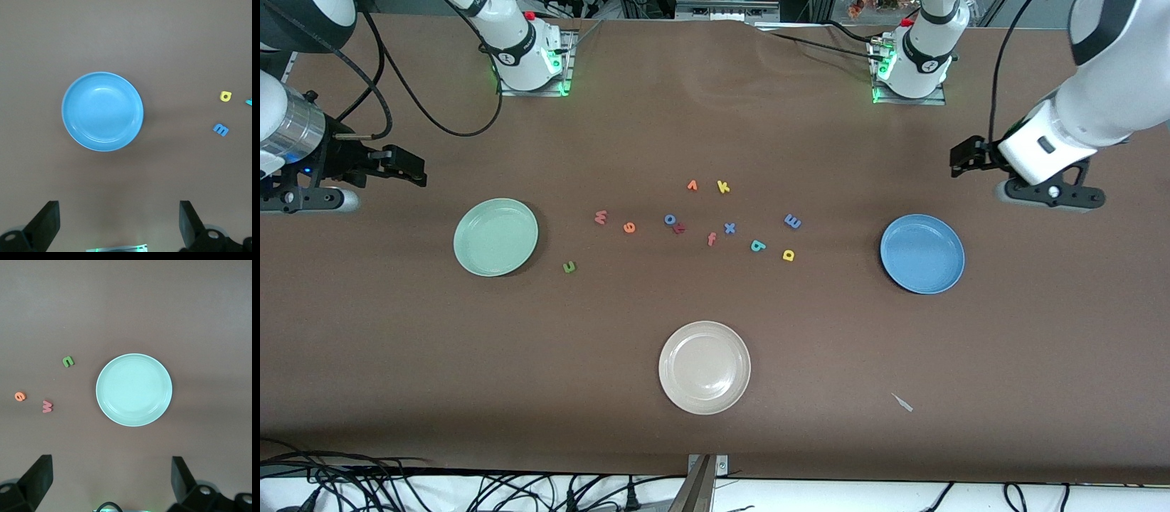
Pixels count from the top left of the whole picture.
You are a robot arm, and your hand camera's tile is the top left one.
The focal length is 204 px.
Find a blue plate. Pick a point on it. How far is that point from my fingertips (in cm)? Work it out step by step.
Where the fingertips would meet: at (120, 205), depth ~ 16.4 cm
Blue plate: at (103, 111), depth ~ 51.4 cm
Forward = object depth - fingertip depth = 51.4 - 16.4 = 35.0 cm
Right of the fingertips ~ -6.5 cm
Down from the fingertips ~ -10.4 cm
Straight-line distance = sqrt(forward**2 + right**2 + down**2) = sqrt(35.0**2 + (-6.5)**2 + (-10.4)**2) = 37.1 cm
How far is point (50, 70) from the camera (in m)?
0.49
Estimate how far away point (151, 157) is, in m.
0.56
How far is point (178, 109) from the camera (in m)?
0.52
